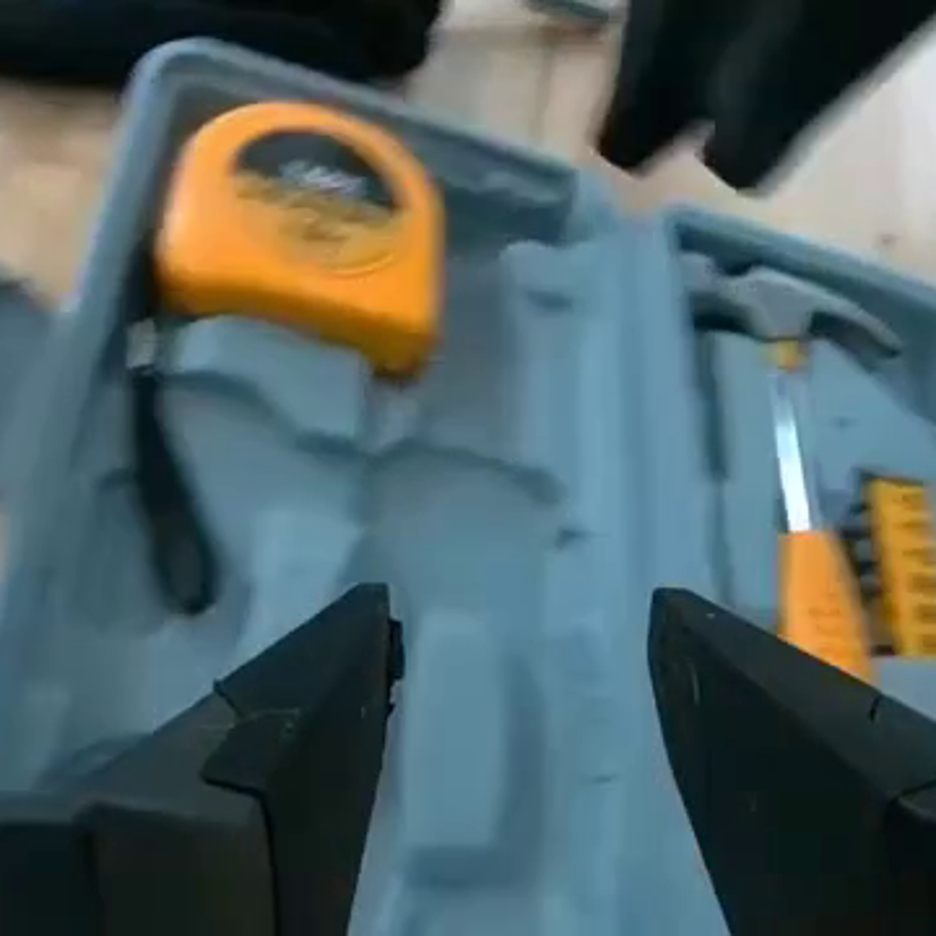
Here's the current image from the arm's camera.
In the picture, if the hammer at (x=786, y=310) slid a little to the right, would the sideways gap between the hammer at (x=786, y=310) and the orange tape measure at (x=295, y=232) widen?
Yes
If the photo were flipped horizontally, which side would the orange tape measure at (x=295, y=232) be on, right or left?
Right
